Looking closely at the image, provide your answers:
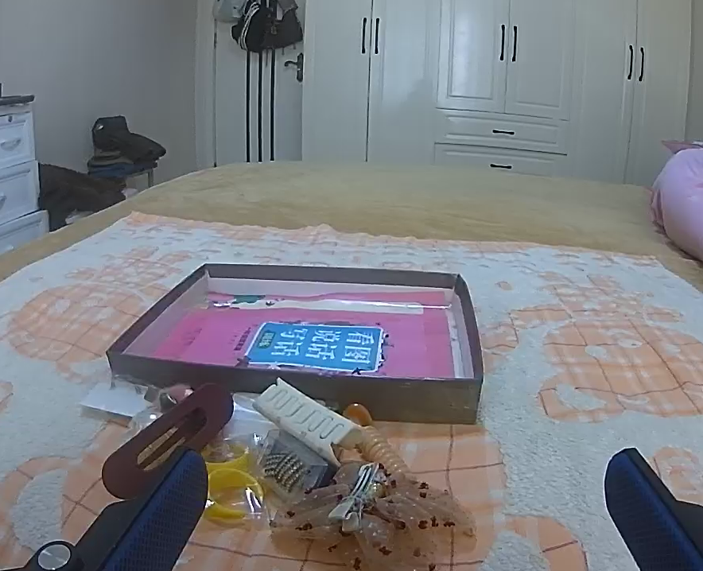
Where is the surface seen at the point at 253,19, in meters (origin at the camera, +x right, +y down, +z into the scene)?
(-0.734, -1.875, 3.044)

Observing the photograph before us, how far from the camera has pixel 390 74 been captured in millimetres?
2661

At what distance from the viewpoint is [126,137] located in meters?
2.35

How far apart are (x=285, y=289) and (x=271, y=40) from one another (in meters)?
3.08

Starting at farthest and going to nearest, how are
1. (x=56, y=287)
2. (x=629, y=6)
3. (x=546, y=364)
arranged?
(x=629, y=6), (x=56, y=287), (x=546, y=364)

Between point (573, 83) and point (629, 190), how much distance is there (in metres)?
1.18

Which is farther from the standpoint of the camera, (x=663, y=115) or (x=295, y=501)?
(x=663, y=115)

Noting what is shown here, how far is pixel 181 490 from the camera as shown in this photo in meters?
0.09

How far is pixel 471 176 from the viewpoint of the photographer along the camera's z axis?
1657 millimetres

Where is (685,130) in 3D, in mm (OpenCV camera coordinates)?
(2025, -1013, 2396)

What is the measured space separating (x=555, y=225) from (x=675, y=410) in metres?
0.71

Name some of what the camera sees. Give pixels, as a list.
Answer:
- box (293, 388)

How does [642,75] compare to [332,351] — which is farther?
[642,75]

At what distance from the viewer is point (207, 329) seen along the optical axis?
49.0cm

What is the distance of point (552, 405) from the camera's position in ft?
1.15

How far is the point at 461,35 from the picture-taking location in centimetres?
251.1

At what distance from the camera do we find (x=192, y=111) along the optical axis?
133.16 inches

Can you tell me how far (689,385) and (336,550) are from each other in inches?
13.86
